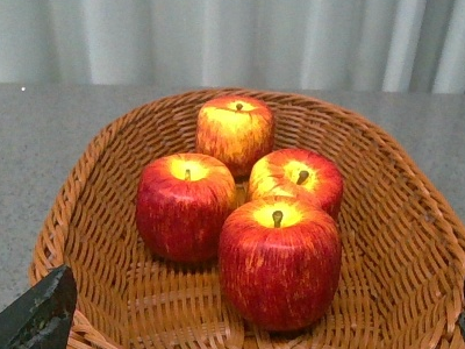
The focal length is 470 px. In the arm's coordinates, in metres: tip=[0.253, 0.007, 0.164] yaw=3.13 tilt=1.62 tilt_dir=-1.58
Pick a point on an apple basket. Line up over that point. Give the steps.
Apple basket: at (157, 337)
Going straight down, the gripper lands: below the image
Offset right in the image ≈ -0.041 m
Offset up in the image ≈ 0.110 m
Image right, in the arm's axes = (cos(yaw), sin(yaw)) = (cos(3.13), sin(3.13)) = (-1.000, 0.012)
Image up, in the arm's axes = (-sin(yaw), cos(yaw)) = (-0.012, -1.000)
Move = offset right * image right + offset up * image up = -0.041 * (-1.000, 0.012) + 0.110 * (-0.012, -1.000) = (0.040, -0.110) m
Target = tip + move = (0.253, 0.007) + (0.040, -0.110) = (0.293, -0.103) m
Length of the move = sqrt(0.040^2 + (-0.110)^2) = 0.117 m
Lined up before moving (within 0.02 m)? 0.117 >= 0.02, so no
